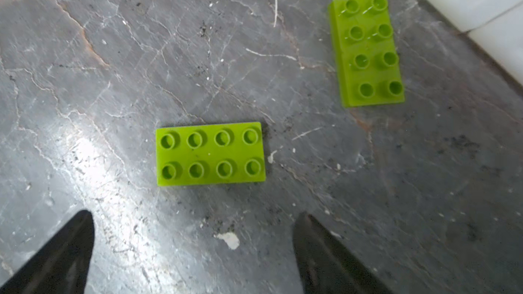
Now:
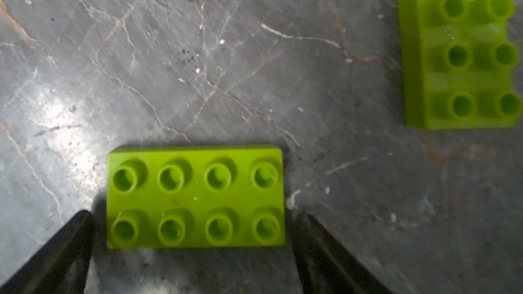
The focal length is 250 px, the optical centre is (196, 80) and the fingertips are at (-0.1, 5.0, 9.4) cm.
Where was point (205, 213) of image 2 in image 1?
[216, 162]
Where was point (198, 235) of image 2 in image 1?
[212, 174]
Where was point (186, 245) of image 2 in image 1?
[205, 181]
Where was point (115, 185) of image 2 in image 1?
[161, 145]
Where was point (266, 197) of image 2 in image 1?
[252, 150]
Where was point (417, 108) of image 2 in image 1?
[344, 93]
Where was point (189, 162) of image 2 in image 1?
[205, 132]
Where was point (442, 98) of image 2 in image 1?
[355, 86]
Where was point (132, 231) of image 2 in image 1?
[172, 172]
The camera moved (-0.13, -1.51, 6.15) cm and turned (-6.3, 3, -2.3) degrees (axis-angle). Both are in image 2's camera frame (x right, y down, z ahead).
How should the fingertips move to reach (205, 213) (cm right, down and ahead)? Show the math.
In image 1: (216, 162)
Lens distortion: small
With the camera's turn undone = (216, 162) rotated by (6.3, -3, 2.3) degrees = (200, 133)
Parallax in y = 133 − 213 = -80 px
Pixels from centre = 133 − 80 = 53 px
Depth = (focal length × move down − pixels from centre × move ahead) / parallax = (250 × (-1.51) − 53 × 6.15) / (-80) = (-377.5 − 325.95) / (-80) = -703.45 / (-80) = 8.8 cm
Right of the camera ≈ 0.3 cm
Down from the camera ≈ 4.4 cm
From the fingertips = (right, down, depth) − fingertips = (0.3, 4.4, 8.8) − (-0.1, 5.0, 9.4) = (0.4, -0.6, -0.6) cm
Between the fingers? yes
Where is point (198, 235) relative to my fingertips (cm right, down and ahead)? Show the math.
In image 1: (212, 174)
Lens distortion: small
With the camera's turn undone = (212, 174) rotated by (6.3, -3, 2.3) degrees = (195, 144)
Parallax in y = 144 − 235 = -91 px
Pixels from centre = 144 − 80 = 64 px
Depth = (focal length × move down − pixels from centre × move ahead) / parallax = (250 × (-1.51) − 64 × 6.15) / (-91) = (-377.5 − 393.6) / (-91) = -771.1 / (-91) = 8.5 cm
Right of the camera ≈ 0.1 cm
Down from the camera ≈ 5.0 cm
From the fingertips = (right, down, depth) − fingertips = (0.1, 5.0, 8.5) − (-0.1, 5.0, 9.4) = (0.2, 0.0, -0.9) cm
Between the fingers? yes
